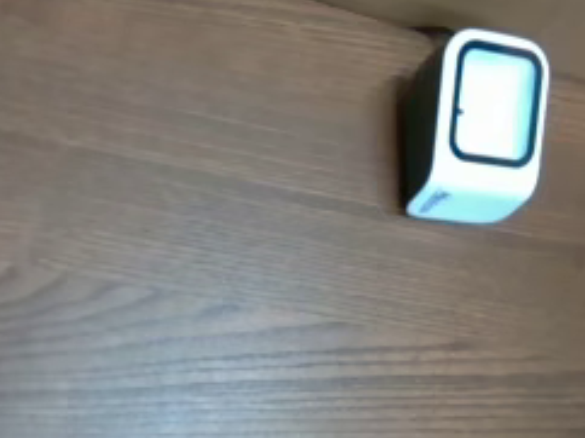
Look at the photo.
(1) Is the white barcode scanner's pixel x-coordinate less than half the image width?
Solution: No
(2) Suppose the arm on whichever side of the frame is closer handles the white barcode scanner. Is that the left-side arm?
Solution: No
